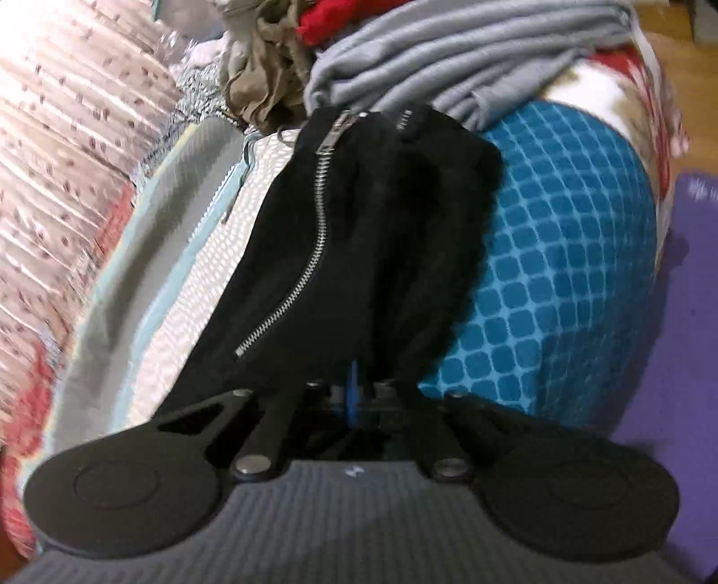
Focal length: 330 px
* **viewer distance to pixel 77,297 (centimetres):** 84.4
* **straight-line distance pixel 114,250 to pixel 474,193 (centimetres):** 77.9
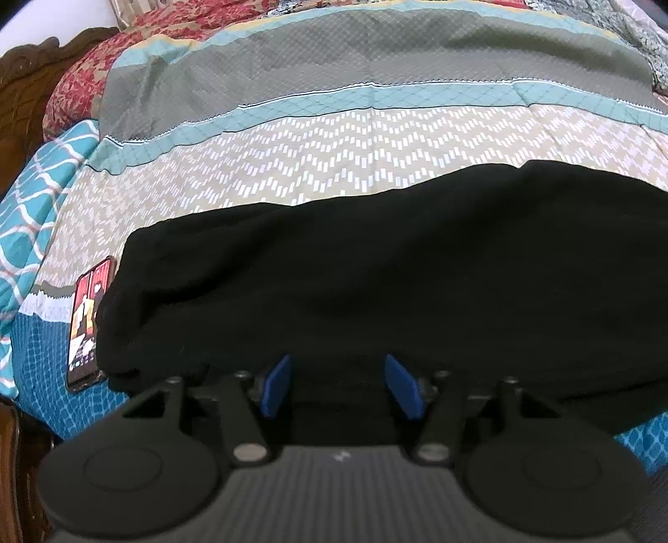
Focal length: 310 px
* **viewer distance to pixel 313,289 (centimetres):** 18.7
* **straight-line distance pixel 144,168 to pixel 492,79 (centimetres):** 60.1
